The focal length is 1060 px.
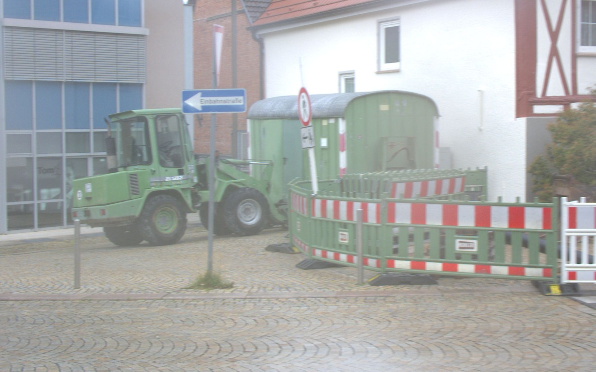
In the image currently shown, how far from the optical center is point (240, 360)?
29.1 feet

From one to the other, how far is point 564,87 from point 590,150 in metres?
2.27

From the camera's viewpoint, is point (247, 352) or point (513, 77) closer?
point (247, 352)

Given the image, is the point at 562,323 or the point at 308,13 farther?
the point at 308,13

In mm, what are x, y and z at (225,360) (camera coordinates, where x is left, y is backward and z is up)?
(595, -8975, -1499)

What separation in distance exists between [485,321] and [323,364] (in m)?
2.63

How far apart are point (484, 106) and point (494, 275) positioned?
33.1 feet

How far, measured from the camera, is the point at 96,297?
514 inches

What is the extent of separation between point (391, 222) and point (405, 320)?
8.17 feet

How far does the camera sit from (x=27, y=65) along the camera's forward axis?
30751 mm

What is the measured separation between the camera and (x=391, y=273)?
13.0m

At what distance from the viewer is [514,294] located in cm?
1243

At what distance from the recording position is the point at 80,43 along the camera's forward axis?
32.0 m

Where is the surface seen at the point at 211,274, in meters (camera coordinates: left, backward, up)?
(1.21, -15.11, -1.31)

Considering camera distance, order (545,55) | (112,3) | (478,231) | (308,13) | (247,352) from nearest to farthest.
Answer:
(247,352) < (478,231) < (545,55) < (308,13) < (112,3)

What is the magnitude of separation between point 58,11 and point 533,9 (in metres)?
16.0

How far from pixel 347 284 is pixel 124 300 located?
9.29 ft

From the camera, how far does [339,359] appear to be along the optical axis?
29.1 ft

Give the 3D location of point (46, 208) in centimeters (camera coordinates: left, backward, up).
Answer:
(739, -3151, -79)

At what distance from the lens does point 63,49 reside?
103 ft

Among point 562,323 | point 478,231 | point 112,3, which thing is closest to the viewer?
point 562,323

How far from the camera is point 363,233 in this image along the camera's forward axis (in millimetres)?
13754

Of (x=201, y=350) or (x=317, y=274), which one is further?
(x=317, y=274)
